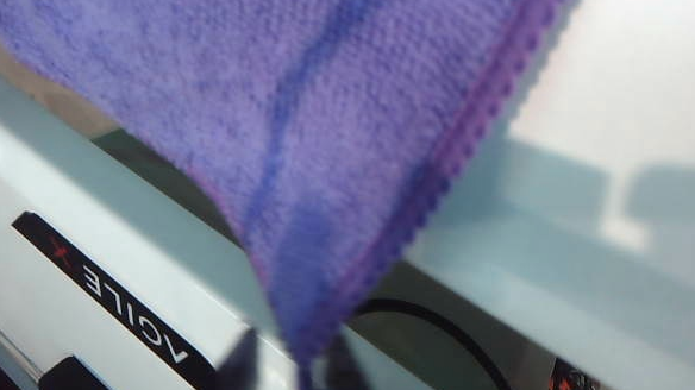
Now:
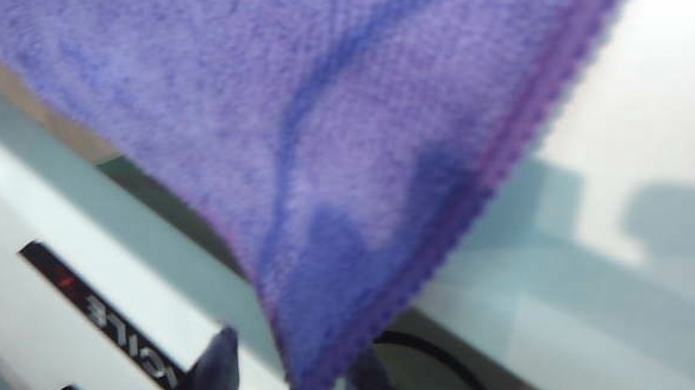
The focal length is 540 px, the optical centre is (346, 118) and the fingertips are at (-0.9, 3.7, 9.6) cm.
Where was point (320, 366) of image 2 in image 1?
[315, 321]
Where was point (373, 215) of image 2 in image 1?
[359, 168]
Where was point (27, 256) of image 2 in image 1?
[21, 227]
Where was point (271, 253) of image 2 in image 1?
[258, 210]
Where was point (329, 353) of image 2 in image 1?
[323, 308]
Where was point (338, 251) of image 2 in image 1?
[327, 205]
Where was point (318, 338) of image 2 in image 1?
[311, 292]
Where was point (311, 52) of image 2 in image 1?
out of view
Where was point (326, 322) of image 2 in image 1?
[318, 276]
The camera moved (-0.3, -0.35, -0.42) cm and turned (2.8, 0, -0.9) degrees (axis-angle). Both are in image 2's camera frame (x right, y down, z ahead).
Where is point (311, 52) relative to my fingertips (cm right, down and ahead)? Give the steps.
Match in image 1: out of view, so can't triangulate
Depth: about 9.2 cm
Right of the camera = (x - centre x) * depth / focal length = (311 - 346) * 9.2 / 540 = -0.6 cm
Down from the camera = (y - centre y) * depth / focal length = (52 - 118) * 9.2 / 540 = -1.1 cm
From the fingertips = (right, down, depth) - fingertips = (-0.6, -1.1, 9.2) - (-0.9, 3.7, 9.6) = (0.3, -4.8, -0.4) cm
Is that point where the fingertips would close? no
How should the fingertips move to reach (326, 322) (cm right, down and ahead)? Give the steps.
Match in image 1: (318, 276)
Lens distortion: small, but the point shifts too little to triangulate reliably
Depth: about 10.3 cm
Right of the camera = (x - centre x) * depth / focal length = (326 - 346) * 10.3 / 540 = -0.4 cm
Down from the camera = (y - centre y) * depth / focal length = (322 - 118) * 10.3 / 540 = 3.9 cm
From the fingertips = (right, down, depth) - fingertips = (-0.4, 3.9, 10.3) - (-0.9, 3.7, 9.6) = (0.5, 0.2, 0.7) cm
Is that point where the fingertips would close? maybe
